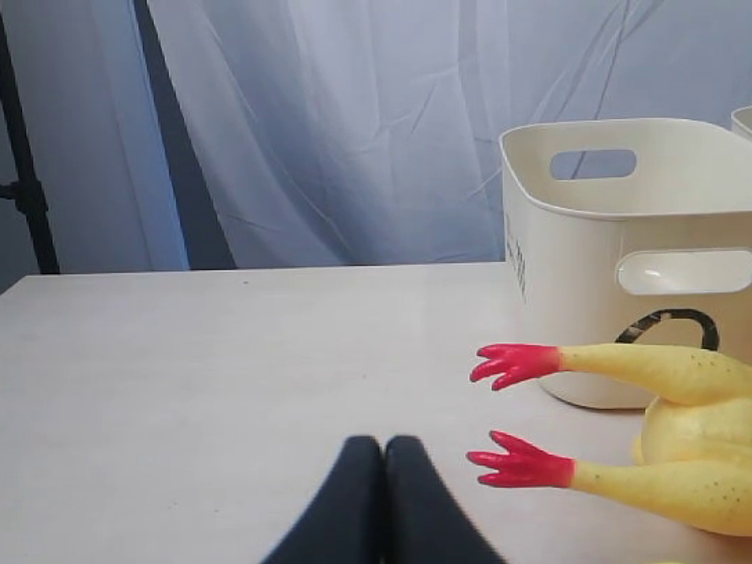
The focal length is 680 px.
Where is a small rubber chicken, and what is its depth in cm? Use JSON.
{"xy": [729, 446], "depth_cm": 31.6}
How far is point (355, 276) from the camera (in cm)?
69.5
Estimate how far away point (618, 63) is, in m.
0.758
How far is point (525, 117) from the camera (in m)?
0.795
